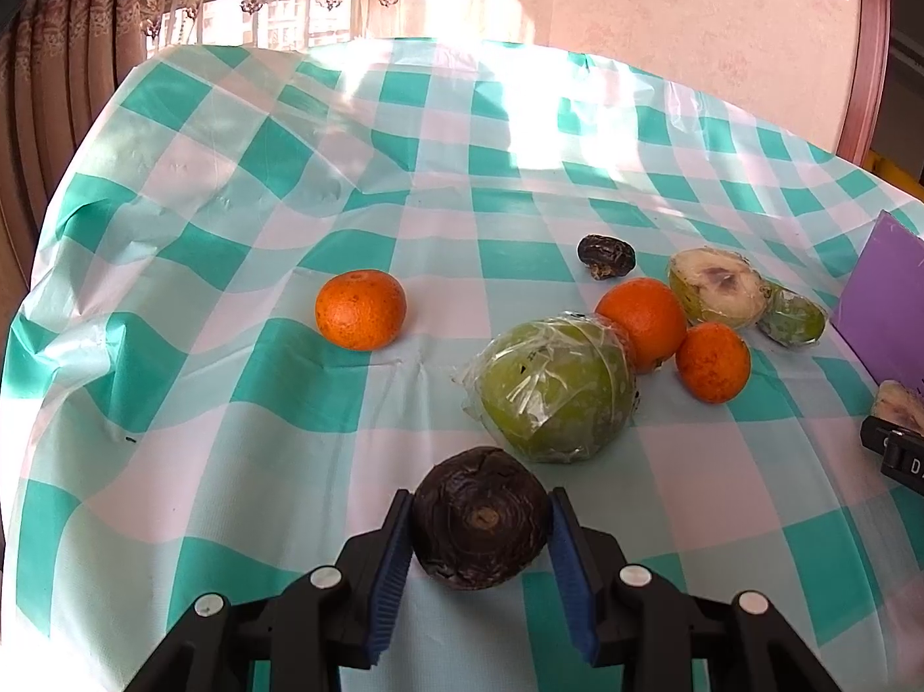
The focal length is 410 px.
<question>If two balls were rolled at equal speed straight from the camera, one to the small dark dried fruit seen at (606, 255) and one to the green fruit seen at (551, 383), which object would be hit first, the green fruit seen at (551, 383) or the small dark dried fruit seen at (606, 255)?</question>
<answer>the green fruit</answer>
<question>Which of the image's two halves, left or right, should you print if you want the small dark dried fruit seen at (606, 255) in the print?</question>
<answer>right</answer>
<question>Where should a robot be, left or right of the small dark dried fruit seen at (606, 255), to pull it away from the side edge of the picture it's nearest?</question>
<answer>left</answer>
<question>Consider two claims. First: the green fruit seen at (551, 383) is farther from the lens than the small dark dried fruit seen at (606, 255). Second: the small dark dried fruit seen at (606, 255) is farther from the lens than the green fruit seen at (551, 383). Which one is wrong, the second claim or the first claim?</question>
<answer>the first claim</answer>
